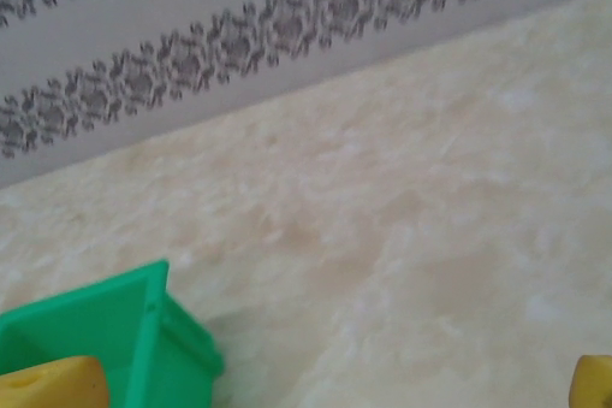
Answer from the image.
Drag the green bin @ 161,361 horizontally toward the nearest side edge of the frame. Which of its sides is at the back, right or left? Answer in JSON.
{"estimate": "right"}
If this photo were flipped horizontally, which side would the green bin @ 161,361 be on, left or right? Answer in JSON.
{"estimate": "right"}
